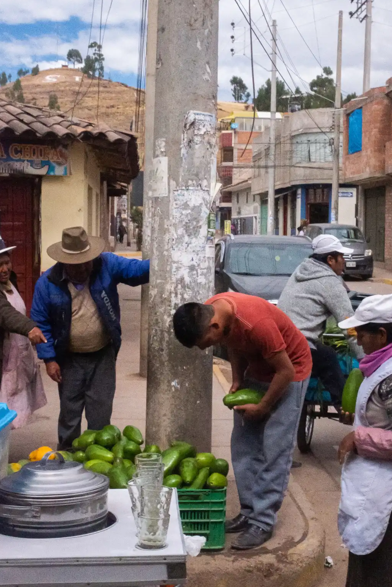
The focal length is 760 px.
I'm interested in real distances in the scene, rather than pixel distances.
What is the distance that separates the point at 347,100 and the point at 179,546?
2999 inches

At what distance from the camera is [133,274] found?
16.4 feet

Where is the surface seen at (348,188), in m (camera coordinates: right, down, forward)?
(7.50, -5.15, 37.03)

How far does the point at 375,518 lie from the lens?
3.35m

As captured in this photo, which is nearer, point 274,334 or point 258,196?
point 274,334

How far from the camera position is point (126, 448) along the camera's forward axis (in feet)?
13.8

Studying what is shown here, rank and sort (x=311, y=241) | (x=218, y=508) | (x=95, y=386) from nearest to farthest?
(x=218, y=508), (x=95, y=386), (x=311, y=241)

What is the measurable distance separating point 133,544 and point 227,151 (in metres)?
70.8

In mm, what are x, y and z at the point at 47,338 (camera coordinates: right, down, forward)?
(-969, 295, 4934)

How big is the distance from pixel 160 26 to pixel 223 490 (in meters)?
2.71

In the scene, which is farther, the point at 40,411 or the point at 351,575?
the point at 40,411

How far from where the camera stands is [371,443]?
10.8 feet

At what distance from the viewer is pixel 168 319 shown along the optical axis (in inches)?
179

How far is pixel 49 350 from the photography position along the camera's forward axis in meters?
4.90

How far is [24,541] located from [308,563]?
234cm

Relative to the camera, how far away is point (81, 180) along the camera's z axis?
10682 millimetres

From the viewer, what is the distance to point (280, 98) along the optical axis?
7916 centimetres

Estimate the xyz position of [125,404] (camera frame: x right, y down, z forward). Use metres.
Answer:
(-0.75, 1.19, 8.12)

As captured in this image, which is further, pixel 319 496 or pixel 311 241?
pixel 311 241

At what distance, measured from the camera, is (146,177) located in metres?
5.29

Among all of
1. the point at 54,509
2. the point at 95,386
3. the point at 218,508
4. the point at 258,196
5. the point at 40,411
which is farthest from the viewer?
the point at 258,196

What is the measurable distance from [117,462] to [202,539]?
137 cm

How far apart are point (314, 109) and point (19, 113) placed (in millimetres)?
35287
